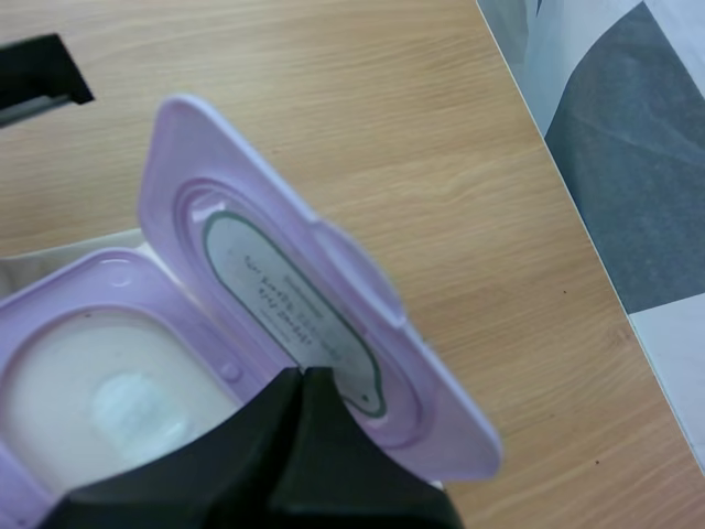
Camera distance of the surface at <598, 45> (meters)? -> About 0.256m.
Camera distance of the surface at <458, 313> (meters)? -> About 0.236m.
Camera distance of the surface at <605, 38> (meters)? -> About 0.252m.
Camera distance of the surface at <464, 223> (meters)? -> About 0.254m.
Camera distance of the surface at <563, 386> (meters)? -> About 0.236m.
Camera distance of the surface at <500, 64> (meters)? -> About 0.300m.
